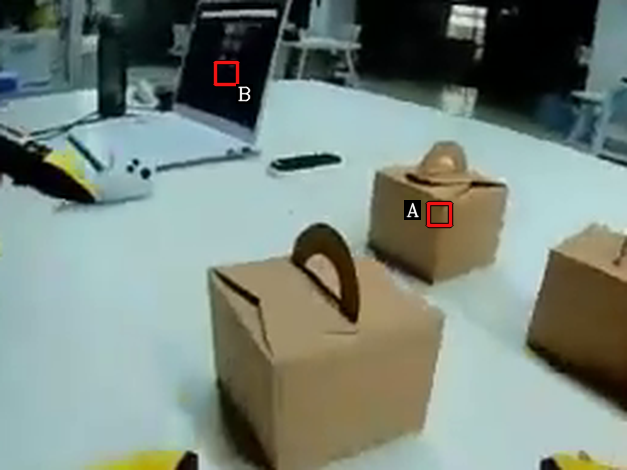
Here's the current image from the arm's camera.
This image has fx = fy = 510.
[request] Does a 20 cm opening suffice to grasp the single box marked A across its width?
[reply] Yes.
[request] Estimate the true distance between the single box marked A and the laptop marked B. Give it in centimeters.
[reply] 58.9 cm.
